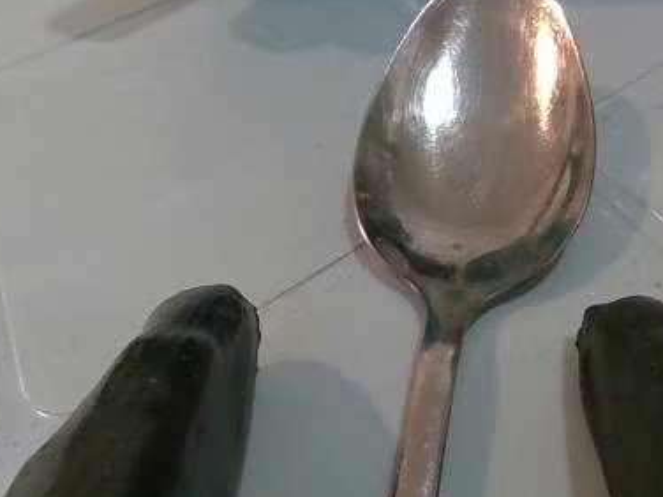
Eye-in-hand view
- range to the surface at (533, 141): 12.0 cm
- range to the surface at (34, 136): 15.3 cm
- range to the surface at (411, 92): 12.8 cm
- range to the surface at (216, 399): 8.3 cm
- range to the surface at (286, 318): 11.3 cm
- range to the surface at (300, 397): 10.3 cm
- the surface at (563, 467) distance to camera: 8.9 cm
